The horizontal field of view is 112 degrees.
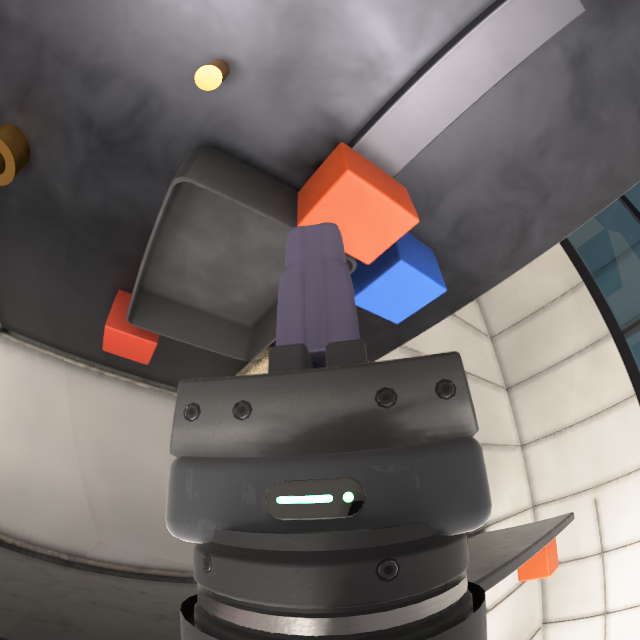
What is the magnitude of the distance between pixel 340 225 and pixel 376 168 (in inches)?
1.87

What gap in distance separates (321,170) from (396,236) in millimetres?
64

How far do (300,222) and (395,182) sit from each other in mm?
72

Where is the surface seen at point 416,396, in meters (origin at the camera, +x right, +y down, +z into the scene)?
(0.020, 0.016, 0.065)

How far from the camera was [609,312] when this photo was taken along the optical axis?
1.582ft

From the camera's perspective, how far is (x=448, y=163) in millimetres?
212

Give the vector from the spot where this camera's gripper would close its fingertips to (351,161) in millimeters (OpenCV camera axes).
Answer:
(20, -59, 46)

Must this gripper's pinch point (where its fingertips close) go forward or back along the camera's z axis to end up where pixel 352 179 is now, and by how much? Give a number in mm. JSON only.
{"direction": "forward", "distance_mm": 40}

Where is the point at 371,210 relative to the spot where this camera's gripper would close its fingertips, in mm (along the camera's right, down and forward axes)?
(32, -33, 58)

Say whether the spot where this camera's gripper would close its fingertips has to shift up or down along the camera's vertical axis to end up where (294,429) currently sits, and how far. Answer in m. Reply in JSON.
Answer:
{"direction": "down", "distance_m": 0.054}

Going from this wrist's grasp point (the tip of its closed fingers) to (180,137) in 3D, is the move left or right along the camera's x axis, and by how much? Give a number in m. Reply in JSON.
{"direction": "left", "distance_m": 0.094}

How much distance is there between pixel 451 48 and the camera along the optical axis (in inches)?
5.22

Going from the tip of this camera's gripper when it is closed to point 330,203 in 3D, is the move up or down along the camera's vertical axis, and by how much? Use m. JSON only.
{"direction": "up", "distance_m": 0.035}

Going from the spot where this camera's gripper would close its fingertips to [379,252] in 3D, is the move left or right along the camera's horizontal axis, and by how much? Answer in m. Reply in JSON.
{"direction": "right", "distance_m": 0.041}

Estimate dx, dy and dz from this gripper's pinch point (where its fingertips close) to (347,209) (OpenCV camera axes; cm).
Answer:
(1.8, -3.3, 5.7)

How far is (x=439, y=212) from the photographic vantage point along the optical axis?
251 millimetres

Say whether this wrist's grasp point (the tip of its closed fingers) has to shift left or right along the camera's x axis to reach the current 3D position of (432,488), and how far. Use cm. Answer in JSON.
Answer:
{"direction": "right", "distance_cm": 2.3}

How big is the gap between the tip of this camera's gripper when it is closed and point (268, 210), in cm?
8.3

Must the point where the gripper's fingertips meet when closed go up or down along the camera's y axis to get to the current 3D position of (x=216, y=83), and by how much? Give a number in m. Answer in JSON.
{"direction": "up", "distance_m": 0.100}

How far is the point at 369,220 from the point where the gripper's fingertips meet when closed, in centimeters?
7.7
